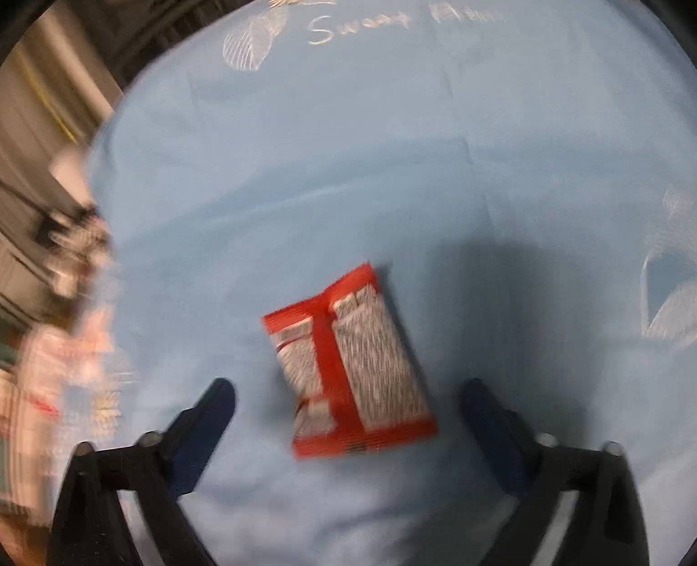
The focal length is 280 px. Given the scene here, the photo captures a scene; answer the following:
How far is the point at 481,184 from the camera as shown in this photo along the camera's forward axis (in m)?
0.161

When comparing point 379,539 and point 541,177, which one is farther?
point 541,177

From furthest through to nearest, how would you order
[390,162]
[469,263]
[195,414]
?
[390,162]
[469,263]
[195,414]

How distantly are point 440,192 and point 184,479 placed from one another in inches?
7.66

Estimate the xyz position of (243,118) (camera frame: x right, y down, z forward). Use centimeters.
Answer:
(-10.2, -16.4, 22.8)

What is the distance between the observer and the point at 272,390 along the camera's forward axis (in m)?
0.134

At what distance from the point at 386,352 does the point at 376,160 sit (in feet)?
0.504

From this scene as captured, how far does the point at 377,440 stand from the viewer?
0.332ft

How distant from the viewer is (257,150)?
0.239m

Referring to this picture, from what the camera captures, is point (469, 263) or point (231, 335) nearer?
point (469, 263)

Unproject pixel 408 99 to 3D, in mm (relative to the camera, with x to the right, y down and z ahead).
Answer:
(49, -152, 192)

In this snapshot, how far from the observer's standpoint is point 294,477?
10.5cm

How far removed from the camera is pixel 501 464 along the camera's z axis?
0.065 m

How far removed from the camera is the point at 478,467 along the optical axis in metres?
0.086

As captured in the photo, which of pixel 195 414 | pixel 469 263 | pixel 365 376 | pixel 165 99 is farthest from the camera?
pixel 165 99

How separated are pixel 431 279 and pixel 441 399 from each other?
6.0 centimetres

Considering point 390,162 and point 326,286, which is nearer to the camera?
point 326,286

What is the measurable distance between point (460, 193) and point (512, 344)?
10.1 cm

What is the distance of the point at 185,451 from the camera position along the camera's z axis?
6.3 cm

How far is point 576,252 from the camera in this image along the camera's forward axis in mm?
116

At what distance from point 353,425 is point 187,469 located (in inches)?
2.68

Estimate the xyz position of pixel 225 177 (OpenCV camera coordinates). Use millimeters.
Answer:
(-126, -111, 255)

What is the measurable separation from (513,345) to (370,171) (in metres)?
0.155
